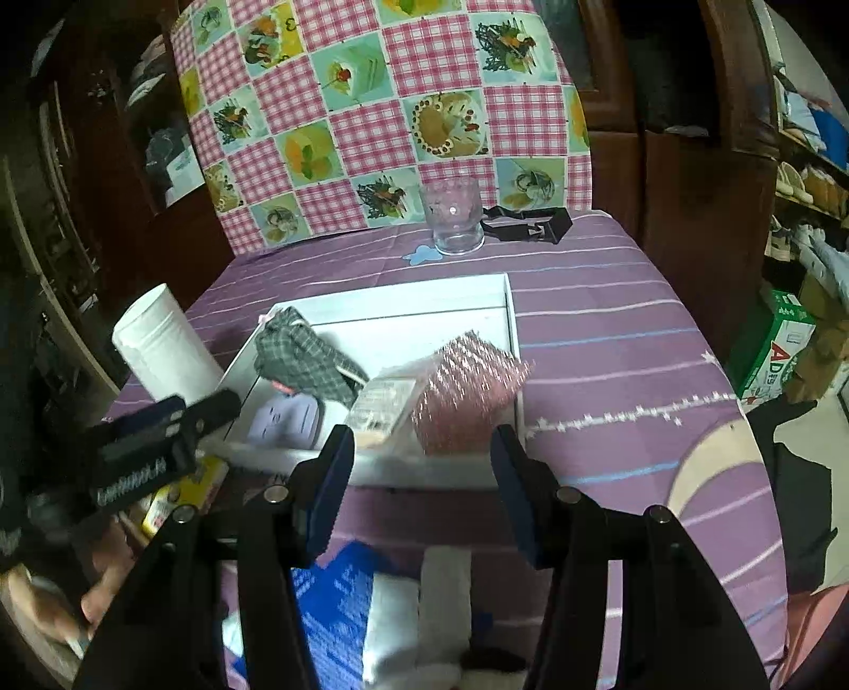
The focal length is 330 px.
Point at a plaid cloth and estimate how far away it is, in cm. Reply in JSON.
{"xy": [293, 355], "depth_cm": 24.2}
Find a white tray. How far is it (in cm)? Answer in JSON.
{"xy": [393, 324], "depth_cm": 33.9}
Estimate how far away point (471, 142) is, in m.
0.431
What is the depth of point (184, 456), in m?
0.099
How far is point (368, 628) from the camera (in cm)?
12.3
